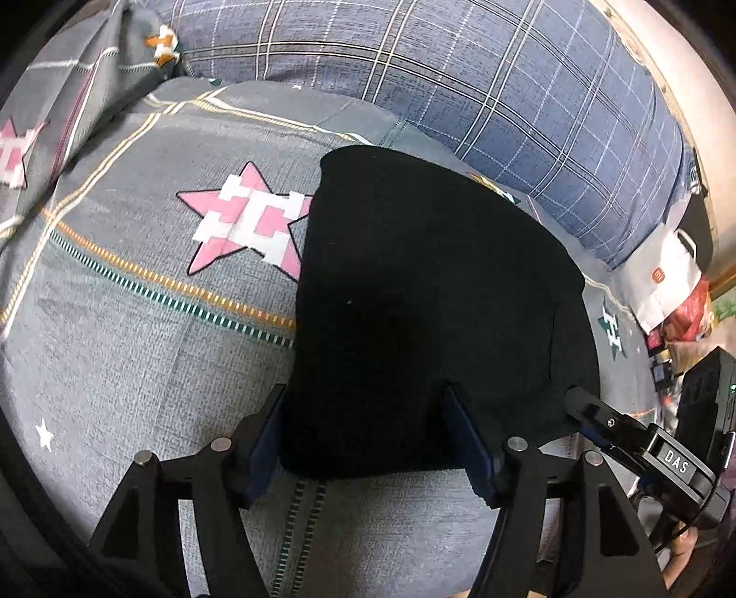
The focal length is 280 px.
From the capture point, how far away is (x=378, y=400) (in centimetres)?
12.1

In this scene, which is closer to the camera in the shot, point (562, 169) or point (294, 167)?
point (294, 167)

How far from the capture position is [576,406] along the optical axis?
0.451 feet

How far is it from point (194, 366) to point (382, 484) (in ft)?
0.355

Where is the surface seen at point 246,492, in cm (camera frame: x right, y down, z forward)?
(-3.2, 4.8, 6.1)

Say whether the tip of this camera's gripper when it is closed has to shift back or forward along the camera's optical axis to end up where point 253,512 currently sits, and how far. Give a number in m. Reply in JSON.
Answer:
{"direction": "back", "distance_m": 0.030}

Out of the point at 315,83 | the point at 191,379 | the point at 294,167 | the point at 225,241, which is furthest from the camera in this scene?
the point at 315,83

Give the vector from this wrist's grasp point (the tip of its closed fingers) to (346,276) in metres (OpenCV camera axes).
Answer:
(-0.010, -0.054, 0.011)

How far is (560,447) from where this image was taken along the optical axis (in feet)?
0.590

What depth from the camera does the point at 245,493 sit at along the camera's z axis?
6.0 centimetres

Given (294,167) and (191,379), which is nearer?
(191,379)

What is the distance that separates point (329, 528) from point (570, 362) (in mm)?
186

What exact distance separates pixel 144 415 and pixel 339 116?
1.034ft

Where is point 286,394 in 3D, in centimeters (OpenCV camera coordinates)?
(-3.1, 3.1, 10.5)

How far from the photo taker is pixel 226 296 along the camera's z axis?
13.1 centimetres

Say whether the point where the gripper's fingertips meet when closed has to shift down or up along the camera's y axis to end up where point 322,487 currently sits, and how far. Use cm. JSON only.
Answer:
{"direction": "down", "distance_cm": 4.7}

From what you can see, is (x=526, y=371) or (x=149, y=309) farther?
(x=526, y=371)

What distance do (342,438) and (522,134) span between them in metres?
0.448

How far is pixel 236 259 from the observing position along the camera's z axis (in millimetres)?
140

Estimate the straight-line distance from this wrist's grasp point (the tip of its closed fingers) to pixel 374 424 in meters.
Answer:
0.019

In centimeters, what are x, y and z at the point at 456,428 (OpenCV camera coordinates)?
(3.4, 4.3, 9.8)

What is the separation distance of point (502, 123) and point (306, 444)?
1.450 feet

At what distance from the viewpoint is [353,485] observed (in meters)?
0.121

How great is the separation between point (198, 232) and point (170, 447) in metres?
0.117

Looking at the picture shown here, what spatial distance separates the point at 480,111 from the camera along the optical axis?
294 mm

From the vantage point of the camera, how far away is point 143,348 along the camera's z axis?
4.17 inches

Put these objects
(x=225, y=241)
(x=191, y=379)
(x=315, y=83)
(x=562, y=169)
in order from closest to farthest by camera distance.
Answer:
(x=191, y=379)
(x=225, y=241)
(x=315, y=83)
(x=562, y=169)
